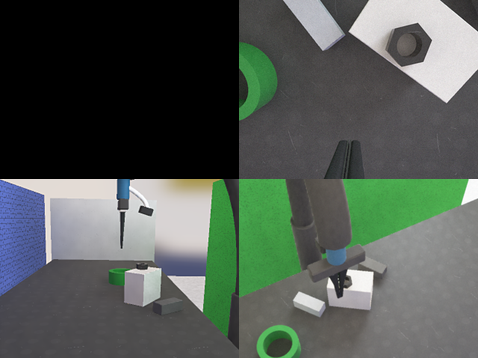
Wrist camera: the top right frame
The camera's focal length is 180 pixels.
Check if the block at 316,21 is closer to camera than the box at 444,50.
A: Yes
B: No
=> B
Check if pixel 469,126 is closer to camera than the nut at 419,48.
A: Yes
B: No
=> B
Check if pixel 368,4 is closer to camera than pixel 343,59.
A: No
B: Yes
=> B
